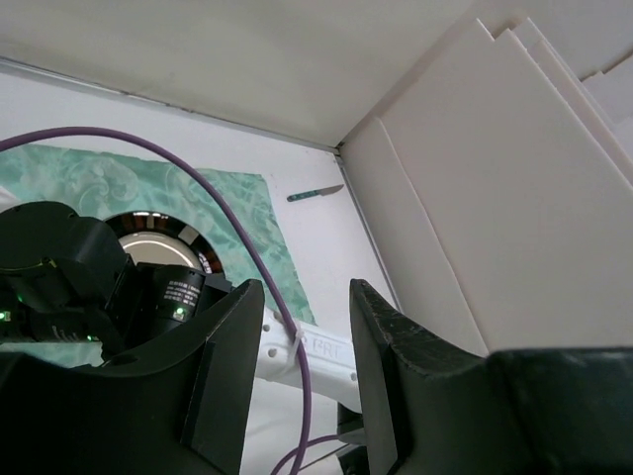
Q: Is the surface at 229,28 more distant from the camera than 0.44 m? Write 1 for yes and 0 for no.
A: 1
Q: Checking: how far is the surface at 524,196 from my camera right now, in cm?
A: 81.0 cm
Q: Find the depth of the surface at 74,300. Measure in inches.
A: 10.3 in
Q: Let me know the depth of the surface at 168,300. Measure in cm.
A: 30.4 cm
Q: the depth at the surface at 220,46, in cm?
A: 72.7 cm
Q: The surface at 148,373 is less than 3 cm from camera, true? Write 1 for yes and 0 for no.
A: 0
